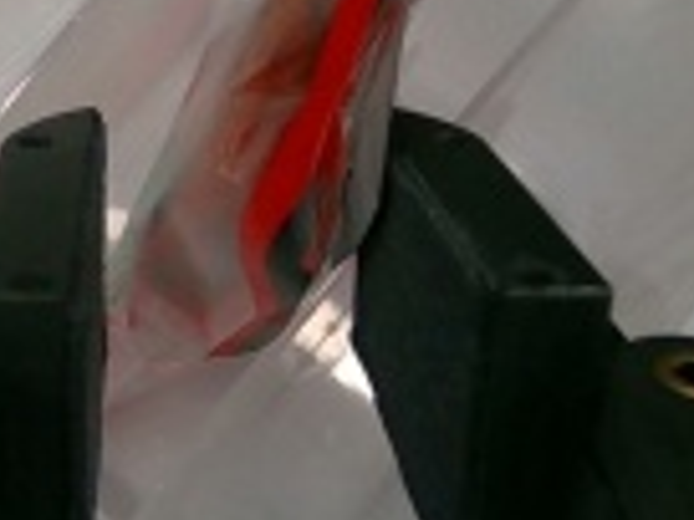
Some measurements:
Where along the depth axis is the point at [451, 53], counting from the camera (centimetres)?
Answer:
25.6
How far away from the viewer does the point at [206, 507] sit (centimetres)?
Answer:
22.4
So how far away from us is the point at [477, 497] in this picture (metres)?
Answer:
0.082
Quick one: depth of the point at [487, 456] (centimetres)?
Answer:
8.1
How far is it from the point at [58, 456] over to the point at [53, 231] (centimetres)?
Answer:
1.6
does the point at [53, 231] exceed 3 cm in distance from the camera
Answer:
Yes.
